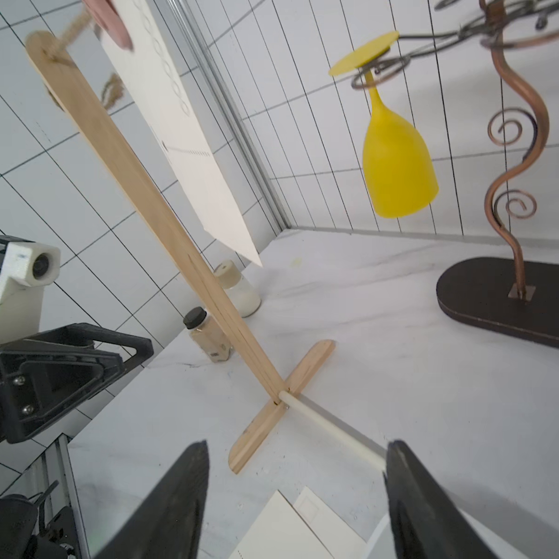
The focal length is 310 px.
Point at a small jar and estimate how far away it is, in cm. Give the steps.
Location: (242, 292)
Edges: (222, 262), (254, 312)
Size in the image = sqrt((254 - 222)^2 + (312 - 262)^2) = 59 px
True size: about 12.2 cm
Depth = focal length * true size / size in the image = 310 * 12.2 / 59 = 64.1 cm
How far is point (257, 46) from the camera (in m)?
0.644
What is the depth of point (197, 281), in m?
0.355
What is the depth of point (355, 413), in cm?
41.5
